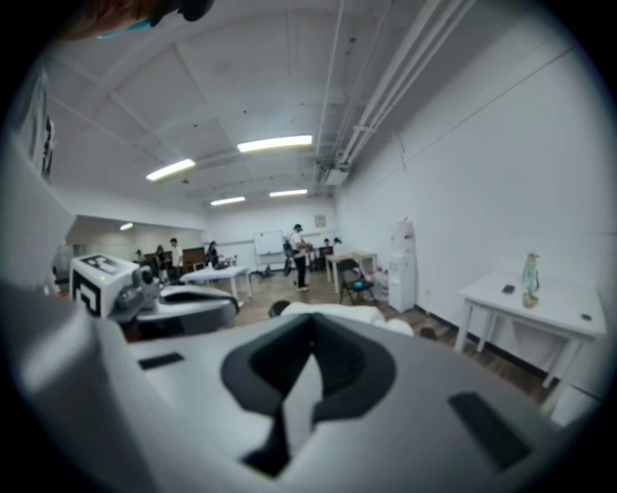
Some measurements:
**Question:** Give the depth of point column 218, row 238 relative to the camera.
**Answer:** Approximately 5.75 metres.

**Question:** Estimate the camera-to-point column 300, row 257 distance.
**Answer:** 3.46 metres.

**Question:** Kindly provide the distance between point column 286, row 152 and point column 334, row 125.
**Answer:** My estimate is 1.25 metres.

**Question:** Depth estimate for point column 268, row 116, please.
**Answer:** Somewhere near 2.20 metres.

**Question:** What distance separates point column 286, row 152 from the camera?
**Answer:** That's 3.13 metres.

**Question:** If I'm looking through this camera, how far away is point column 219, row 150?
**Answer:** I'd say 2.83 metres.

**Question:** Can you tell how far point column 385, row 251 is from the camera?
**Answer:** That's 2.65 metres.

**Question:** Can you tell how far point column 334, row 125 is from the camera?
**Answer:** It's roughly 2.60 metres from the lens.

